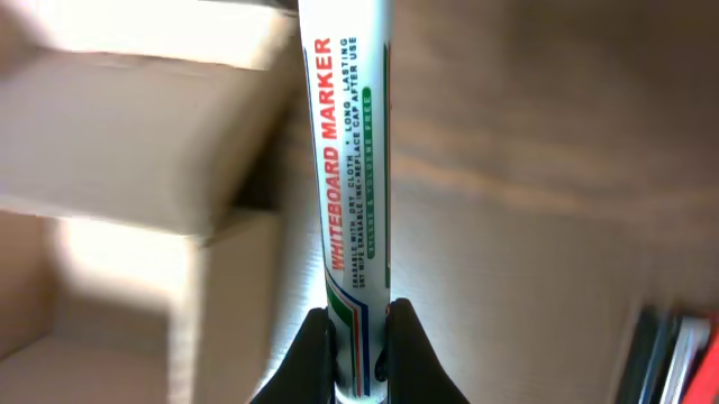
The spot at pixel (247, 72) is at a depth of 0.25 meters.
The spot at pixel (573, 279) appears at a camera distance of 0.23 meters.
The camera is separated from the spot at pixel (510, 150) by 0.23 meters.
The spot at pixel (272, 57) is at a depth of 0.24 meters.
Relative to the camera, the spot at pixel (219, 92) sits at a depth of 0.24 meters.
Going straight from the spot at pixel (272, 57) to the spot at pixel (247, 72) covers 0.02 meters.
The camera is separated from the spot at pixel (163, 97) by 0.23 meters.
